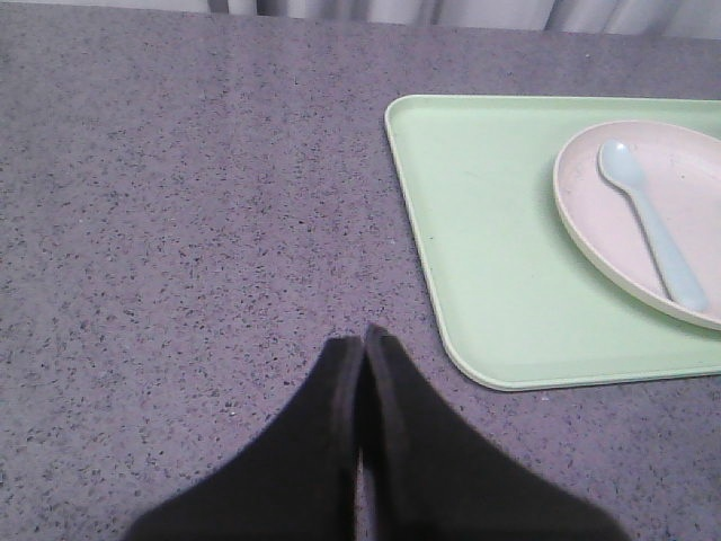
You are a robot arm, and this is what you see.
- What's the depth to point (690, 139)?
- 17.7 in.
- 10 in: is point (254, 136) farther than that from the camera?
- Yes.
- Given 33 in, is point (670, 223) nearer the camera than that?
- Yes.
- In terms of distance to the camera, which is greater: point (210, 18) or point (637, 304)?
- Point (210, 18).
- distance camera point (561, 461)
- 11.4 in.
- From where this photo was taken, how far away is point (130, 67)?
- 18.3 in.
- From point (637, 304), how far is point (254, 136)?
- 11.7 in.
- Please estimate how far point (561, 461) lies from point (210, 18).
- 18.8 in.
